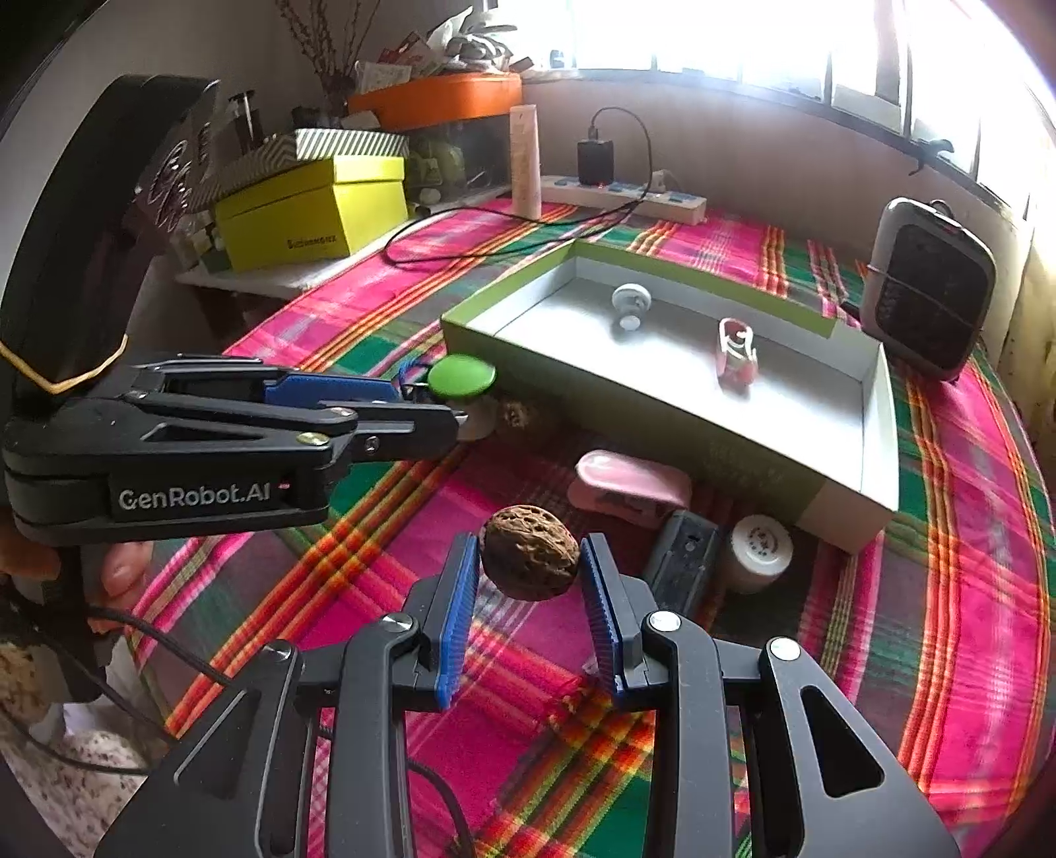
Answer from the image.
<question>Suppose someone pokes the yellow-green box at pixel (324, 210) so it slides left in the picture; does it go away from the centre or toward the centre of the frame? Return JSON.</question>
<answer>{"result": "away from the centre"}</answer>
<question>Drag the yellow-green box at pixel (324, 210) horizontally toward the nearest side edge of the frame. Which of its sides is at the front, right or left? Return JSON.</question>
<answer>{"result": "left"}</answer>
